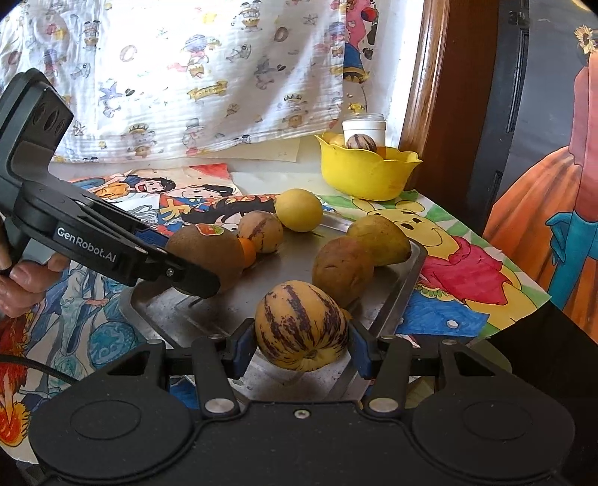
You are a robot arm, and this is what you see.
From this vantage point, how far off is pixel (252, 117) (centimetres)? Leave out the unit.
49.4
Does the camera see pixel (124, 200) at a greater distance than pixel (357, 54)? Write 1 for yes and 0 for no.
0
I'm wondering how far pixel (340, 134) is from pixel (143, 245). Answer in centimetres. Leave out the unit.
49.2
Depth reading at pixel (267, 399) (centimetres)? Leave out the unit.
15.3
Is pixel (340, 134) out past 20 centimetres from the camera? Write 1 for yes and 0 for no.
1
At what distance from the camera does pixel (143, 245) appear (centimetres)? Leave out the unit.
13.4
